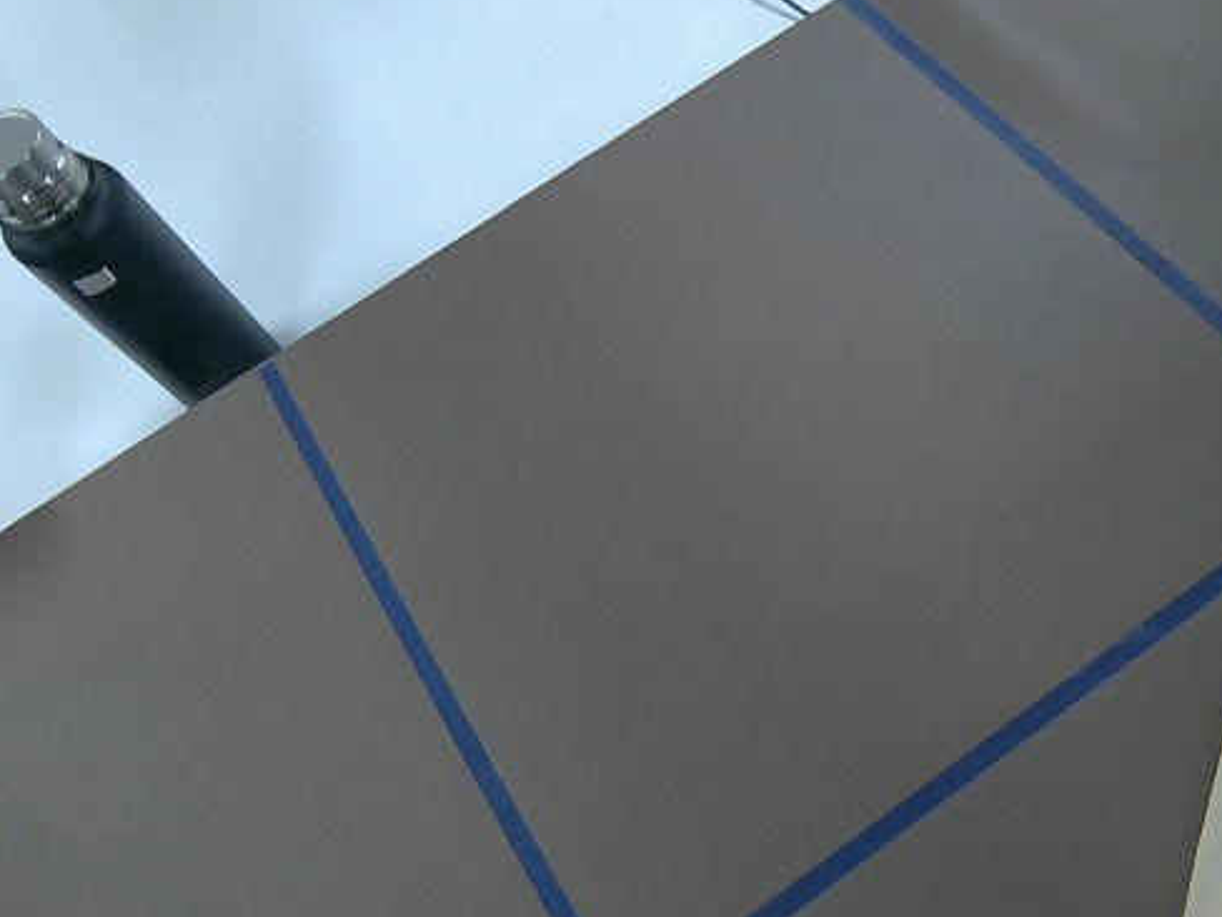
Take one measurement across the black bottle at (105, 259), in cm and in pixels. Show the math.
True size: about 6.6 cm
Opposite edges: (66, 299), (154, 211)
Apparent size = sqrt((154 - 66)^2 + (299 - 211)^2) = 124 px
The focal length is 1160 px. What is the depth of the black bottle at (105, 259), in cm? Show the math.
Depth = focal length * true size / apparent size = 1160 * 6.6 / 124 = 61.7 cm
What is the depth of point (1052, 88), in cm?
63.4
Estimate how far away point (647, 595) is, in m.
0.55
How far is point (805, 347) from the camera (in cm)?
59.0
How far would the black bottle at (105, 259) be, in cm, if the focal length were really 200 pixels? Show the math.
Depth = focal length * true size / apparent size = 200 * 6.6 / 124 = 10.6 cm
